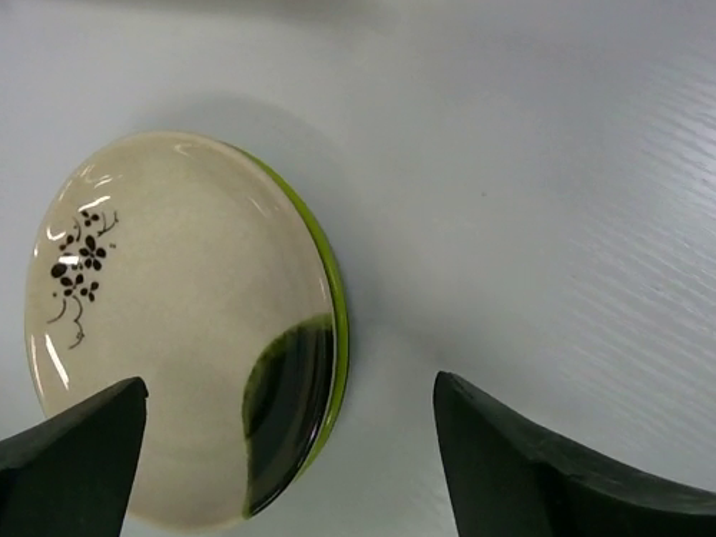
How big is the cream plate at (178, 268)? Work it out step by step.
Actual size ≈ 14.8 cm
Edges: (155, 134), (207, 527)
Apparent size = √((207 - 155)² + (527 - 134)²) = 396 px
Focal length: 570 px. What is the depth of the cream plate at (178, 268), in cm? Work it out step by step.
Distance from the camera = focal length · actual size / apparent size = 570 · 14.8 / 396 = 21.3 cm
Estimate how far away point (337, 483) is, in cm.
21.5
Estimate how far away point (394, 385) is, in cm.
20.2
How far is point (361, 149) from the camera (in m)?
0.200
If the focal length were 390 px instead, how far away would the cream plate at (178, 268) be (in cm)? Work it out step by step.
Distance from the camera = focal length · actual size / apparent size = 390 · 14.8 / 396 = 14.6 cm
